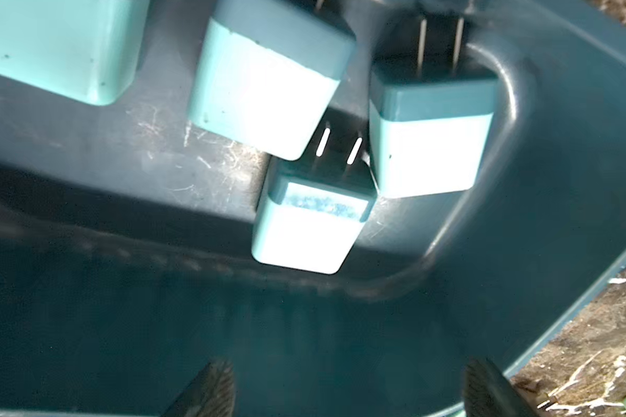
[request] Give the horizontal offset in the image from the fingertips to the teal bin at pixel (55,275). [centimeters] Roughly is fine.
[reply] Something like 12 centimeters left.
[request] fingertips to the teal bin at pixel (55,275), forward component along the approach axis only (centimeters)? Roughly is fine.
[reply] Approximately 5 centimeters.
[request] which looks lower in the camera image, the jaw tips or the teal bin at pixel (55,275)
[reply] The jaw tips are lower in the camera image.
